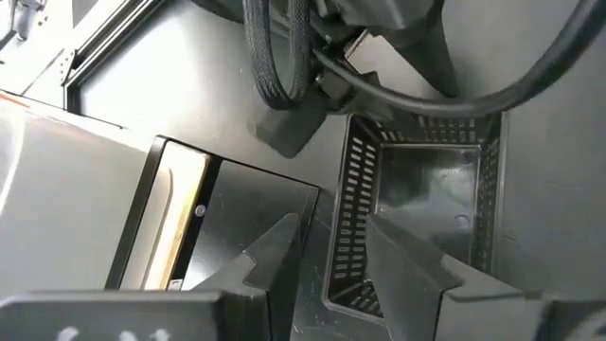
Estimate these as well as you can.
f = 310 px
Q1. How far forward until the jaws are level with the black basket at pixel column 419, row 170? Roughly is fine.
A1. About 15 cm.

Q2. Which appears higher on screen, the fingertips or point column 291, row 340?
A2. The fingertips.

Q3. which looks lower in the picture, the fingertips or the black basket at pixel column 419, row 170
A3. The fingertips.

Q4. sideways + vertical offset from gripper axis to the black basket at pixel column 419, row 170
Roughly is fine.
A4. Right: 9 cm, then down: 3 cm.

